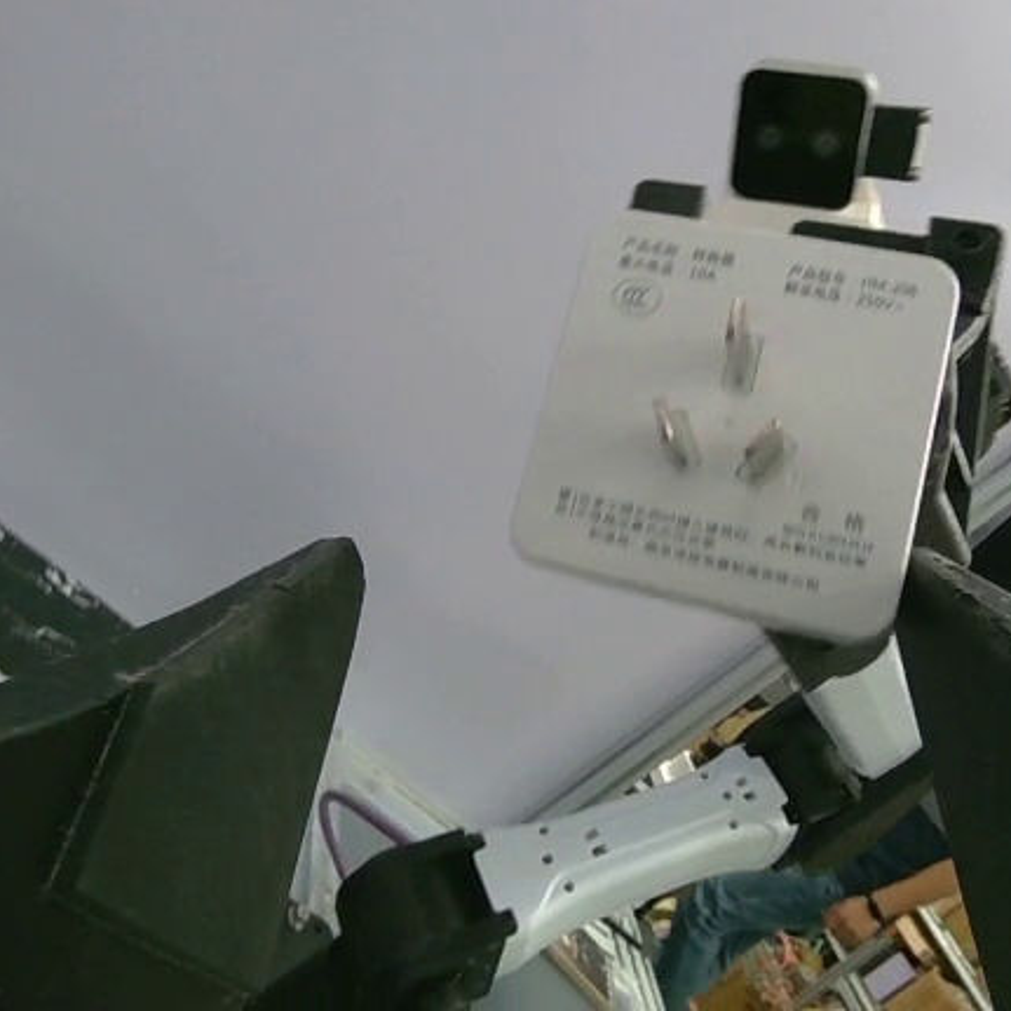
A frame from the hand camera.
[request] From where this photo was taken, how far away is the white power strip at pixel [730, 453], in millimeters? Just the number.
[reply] 140
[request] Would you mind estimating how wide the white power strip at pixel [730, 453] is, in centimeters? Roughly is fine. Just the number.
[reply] 6
